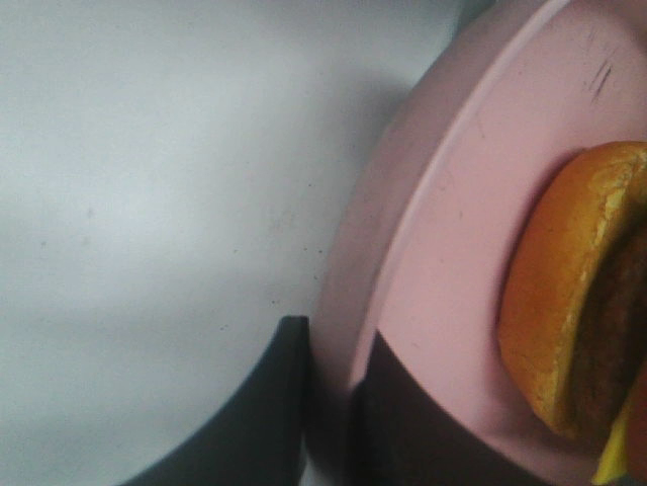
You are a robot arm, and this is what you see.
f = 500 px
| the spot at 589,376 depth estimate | 5.4 inches. |
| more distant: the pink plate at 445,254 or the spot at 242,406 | The pink plate at 445,254. |
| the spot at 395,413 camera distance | 3.0 inches. |
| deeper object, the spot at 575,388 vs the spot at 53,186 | The spot at 53,186. |
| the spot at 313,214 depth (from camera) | 9.2 inches. |
